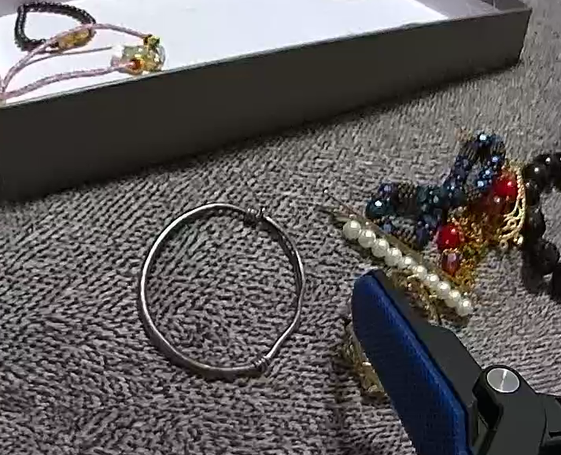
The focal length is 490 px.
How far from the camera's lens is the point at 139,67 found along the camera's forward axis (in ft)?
0.675

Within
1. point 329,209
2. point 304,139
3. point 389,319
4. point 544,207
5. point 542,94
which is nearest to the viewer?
point 389,319

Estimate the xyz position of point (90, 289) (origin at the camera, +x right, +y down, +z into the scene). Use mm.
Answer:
(-49, 17, 121)

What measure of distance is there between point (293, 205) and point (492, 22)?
0.520 feet

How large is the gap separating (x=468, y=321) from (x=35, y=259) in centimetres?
14.3

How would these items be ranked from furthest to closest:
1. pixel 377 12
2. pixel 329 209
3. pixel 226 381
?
pixel 377 12 > pixel 329 209 > pixel 226 381

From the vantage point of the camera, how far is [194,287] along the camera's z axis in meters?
0.131

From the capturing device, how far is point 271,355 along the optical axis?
5.01 inches

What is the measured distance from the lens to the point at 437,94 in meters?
0.217

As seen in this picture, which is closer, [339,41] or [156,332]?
[156,332]

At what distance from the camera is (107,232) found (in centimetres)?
13.3

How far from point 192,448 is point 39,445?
38 mm

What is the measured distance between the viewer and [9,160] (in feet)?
0.411

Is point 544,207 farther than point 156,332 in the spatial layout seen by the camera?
Yes

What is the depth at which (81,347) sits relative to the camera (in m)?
0.112

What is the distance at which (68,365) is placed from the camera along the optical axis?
0.109 m

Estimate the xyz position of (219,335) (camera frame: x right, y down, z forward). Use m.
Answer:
(-0.015, 0.029, 0.128)

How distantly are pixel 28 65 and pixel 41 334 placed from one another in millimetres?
153

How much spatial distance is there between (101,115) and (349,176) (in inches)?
3.40

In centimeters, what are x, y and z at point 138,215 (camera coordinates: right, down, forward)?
(-4.2, -0.3, 13.9)

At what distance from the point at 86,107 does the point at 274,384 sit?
9.5 centimetres

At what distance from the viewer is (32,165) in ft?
0.428

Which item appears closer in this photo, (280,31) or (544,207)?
(544,207)
